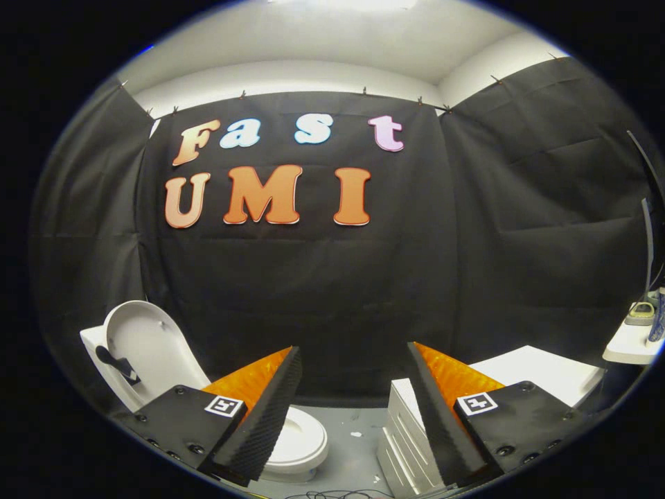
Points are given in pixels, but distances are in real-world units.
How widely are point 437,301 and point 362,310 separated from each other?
413 mm

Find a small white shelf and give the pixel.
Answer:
(631, 342)

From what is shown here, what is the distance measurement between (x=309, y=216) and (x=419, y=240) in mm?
578

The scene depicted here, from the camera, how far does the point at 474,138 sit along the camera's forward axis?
36.73 inches

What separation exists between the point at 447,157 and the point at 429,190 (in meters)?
0.303

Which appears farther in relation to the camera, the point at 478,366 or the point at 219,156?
the point at 219,156

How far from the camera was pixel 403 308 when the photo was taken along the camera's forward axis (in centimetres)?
110.1

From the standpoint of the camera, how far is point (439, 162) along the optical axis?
3.577 ft

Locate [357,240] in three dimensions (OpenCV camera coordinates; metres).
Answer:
(0.122, -0.050, 1.107)

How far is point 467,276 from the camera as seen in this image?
1.005 m

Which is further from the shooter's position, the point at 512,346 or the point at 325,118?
the point at 325,118

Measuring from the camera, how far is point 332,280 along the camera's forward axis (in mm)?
1110

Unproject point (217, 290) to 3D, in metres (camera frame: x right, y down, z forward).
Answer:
(-0.656, 0.260, 1.125)

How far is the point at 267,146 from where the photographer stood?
3.615ft

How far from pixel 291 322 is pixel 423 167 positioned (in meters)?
1.215

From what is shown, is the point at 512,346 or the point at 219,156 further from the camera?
the point at 219,156

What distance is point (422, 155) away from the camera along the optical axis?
1.103 metres

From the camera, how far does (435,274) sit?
1.081m
